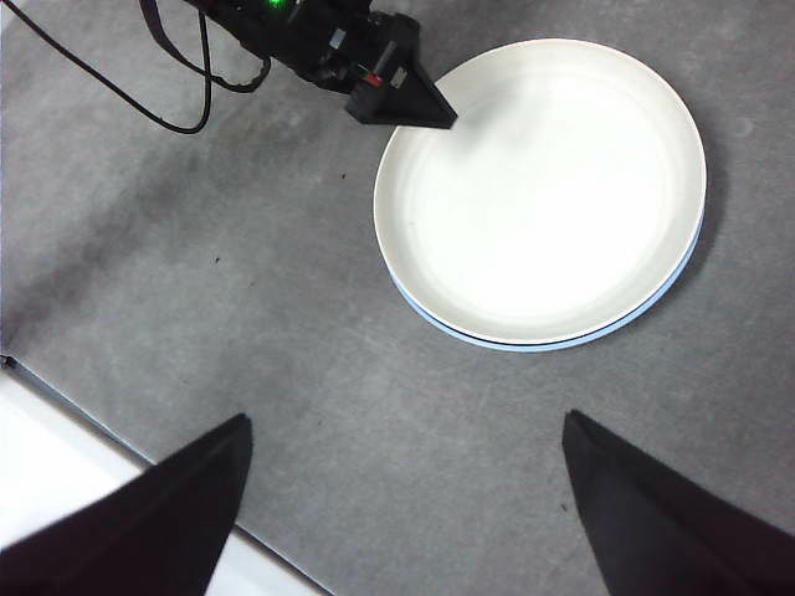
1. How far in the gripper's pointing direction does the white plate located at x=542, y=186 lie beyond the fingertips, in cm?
27.6 cm.
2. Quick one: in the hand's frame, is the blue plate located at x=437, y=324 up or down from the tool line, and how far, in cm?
Down: 7.4 cm.
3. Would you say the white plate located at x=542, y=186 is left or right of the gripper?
Right.
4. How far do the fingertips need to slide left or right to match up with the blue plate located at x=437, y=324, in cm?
Right: 1.9 cm.
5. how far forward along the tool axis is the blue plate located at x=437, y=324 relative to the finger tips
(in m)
0.222 m.
